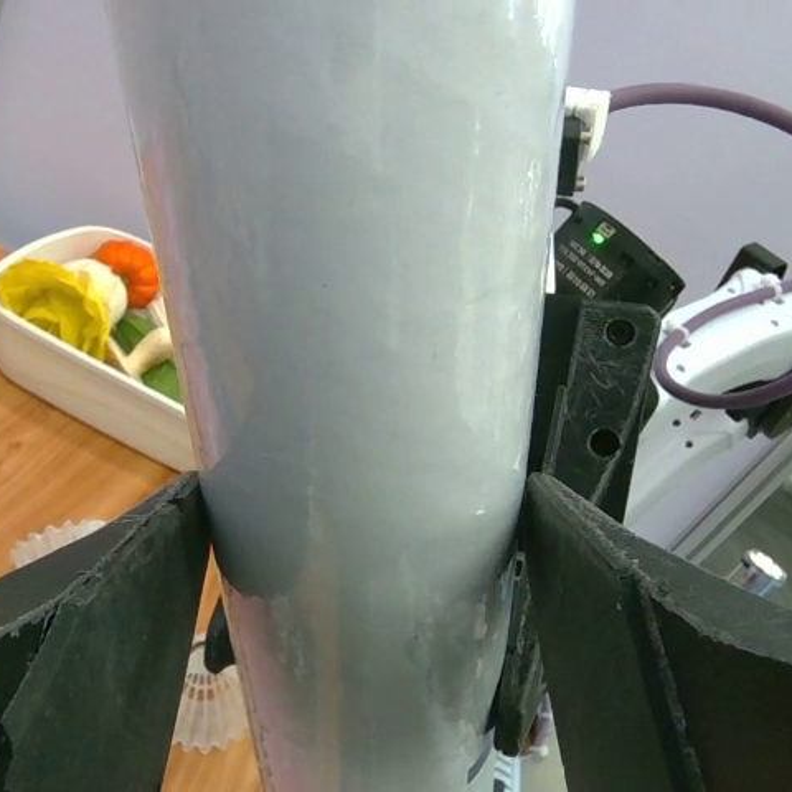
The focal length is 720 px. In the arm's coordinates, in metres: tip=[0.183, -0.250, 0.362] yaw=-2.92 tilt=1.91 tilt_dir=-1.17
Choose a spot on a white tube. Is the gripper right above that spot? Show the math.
White tube: at (347, 119)
Going straight down, the gripper lands: below the picture
Error right in the picture ≈ -0.036 m
Error up in the picture ≈ -0.037 m (as if seen from straight overhead; perspective puts the point's pixel above the landing spot)
Picture right, in the arm's axes = (cos(yaw), sin(yaw)) = (cos(-2.92), sin(-2.92)) = (-0.976, -0.220)
Picture up, in the arm's axes = (-sin(yaw), cos(yaw)) = (0.220, -0.976)
Move = error right × picture right + error up × picture up = -0.036 × (-0.976, -0.220) + (-0.037) × (0.220, -0.976) = (0.027, 0.044) m
Goal = tip + move = (0.183, -0.250) + (0.027, 0.044) = (0.210, -0.206) m
Length of the move = √(0.027² + 0.044²) = 0.052 m
Lined up (within 0.02 m)? 0.052 ≥ 0.02, so no
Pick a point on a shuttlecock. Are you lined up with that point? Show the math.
Shuttlecock: at (212, 716)
Going straight down, the gripper lands: below the picture
Error right in the picture ≈ 0.055 m
Error up in the picture ≈ 0.197 m
Picture right, in the arm's axes = (cos(yaw), sin(yaw)) = (cos(-2.92), sin(-2.92)) = (-0.976, -0.220)
Picture up, in the arm's axes = (-sin(yaw), cos(yaw)) = (0.220, -0.976)
Move = error right × picture right + error up × picture up = 0.055 × (-0.976, -0.220) + 0.197 × (0.220, -0.976) = (-0.010, -0.204) m
Goal = tip + move = (0.183, -0.250) + (-0.010, -0.204) = (0.173, -0.454) m
Length of the move = √((-0.010)² + (-0.204)²) = 0.204 m
Lined up (within 0.02 m)? 0.204 ≥ 0.02, so no
